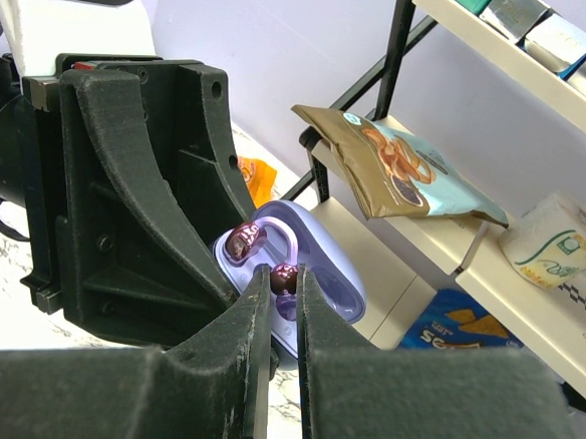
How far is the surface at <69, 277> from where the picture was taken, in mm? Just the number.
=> 143
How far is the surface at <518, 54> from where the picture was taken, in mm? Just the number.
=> 350
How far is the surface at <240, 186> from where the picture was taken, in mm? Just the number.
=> 176
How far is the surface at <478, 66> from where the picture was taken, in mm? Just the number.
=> 617
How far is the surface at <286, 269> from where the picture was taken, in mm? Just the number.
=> 143
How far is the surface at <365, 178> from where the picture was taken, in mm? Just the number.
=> 412
